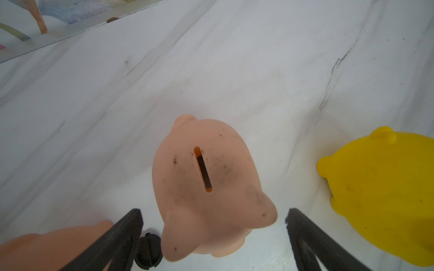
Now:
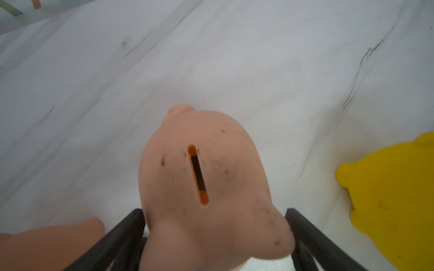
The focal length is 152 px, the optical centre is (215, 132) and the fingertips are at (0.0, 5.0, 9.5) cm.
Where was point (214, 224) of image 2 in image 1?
[215, 205]
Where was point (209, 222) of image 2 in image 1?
[212, 203]
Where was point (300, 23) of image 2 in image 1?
[280, 39]
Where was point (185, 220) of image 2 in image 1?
[193, 203]
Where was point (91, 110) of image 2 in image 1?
[99, 123]
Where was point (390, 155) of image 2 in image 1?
[354, 147]
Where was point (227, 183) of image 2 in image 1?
[225, 174]
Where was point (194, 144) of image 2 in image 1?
[199, 146]
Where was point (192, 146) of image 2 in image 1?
[197, 148]
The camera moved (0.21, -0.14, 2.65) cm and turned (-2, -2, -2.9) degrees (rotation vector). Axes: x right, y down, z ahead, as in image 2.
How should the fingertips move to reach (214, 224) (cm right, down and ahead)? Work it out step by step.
In image 1: (215, 205)
Lens distortion: small
Corrected for the turn = (215, 205) rotated by (2, 2, 2.9) degrees = (217, 199)
Shift in y = 199 - 224 = -25 px
Pixels from centre = 199 - 132 = 67 px
Depth = (focal length * move down - pixels from centre * move ahead) / shift = (152 * (-0.14) - 67 * 2.65) / (-25) = (-21.28 - 177.55) / (-25) = -198.83 / (-25) = 8.0 cm
Right of the camera ~ -0.1 cm
Down from the camera ~ 4.6 cm
From the fingertips = (right, down, depth) - fingertips = (-0.1, 4.6, 8.0) - (0.0, 5.0, 9.5) = (-0.1, -0.4, -1.5) cm
Between the fingers? maybe
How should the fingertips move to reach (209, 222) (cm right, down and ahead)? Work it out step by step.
In image 1: (212, 203)
Lens distortion: small
Corrected for the turn = (212, 203) rotated by (2, 2, 2.9) degrees = (214, 197)
Shift in y = 197 - 222 = -25 px
Pixels from centre = 197 - 132 = 65 px
Depth = (focal length * move down - pixels from centre * move ahead) / shift = (152 * (-0.14) - 65 * 2.65) / (-25) = (-21.28 - 172.25) / (-25) = -193.53 / (-25) = 7.7 cm
Right of the camera ~ -0.3 cm
Down from the camera ~ 4.3 cm
From the fingertips = (right, down, depth) - fingertips = (-0.3, 4.3, 7.7) - (0.0, 5.0, 9.5) = (-0.3, -0.7, -1.8) cm
Between the fingers? maybe
